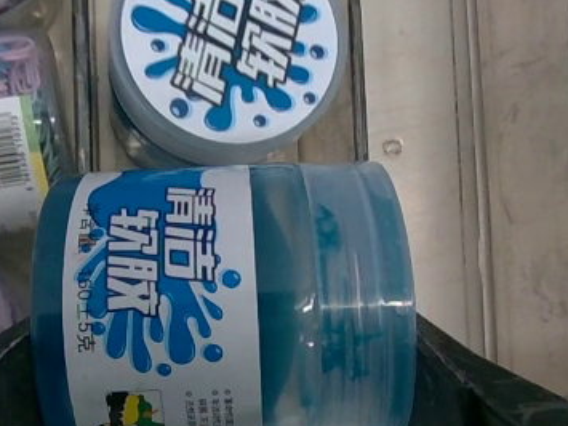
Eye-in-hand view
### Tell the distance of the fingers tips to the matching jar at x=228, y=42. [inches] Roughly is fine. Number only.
3

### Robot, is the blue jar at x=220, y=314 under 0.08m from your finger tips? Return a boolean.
True

